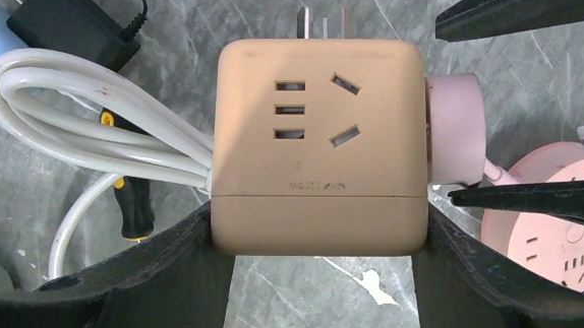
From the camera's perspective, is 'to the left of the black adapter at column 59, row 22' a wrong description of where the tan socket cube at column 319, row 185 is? yes
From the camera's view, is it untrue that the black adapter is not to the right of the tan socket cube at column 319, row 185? no
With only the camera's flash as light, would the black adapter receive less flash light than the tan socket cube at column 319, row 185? yes
